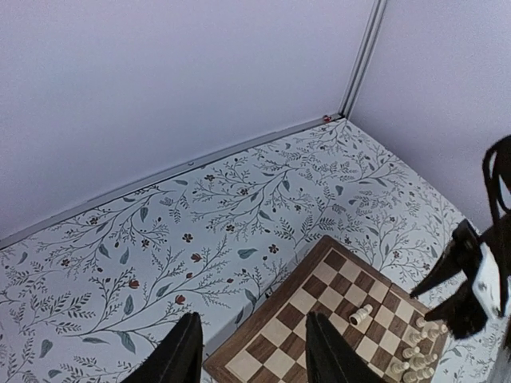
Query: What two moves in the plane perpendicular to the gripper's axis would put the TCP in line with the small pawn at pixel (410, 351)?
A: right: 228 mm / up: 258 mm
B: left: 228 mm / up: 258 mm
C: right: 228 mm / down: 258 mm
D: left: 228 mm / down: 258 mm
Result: C
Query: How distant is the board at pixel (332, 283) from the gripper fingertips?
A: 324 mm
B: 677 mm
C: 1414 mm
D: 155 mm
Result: A
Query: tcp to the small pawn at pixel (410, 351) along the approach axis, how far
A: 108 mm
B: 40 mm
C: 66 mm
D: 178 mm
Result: A
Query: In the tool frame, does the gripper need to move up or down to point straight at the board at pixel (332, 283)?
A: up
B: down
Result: B
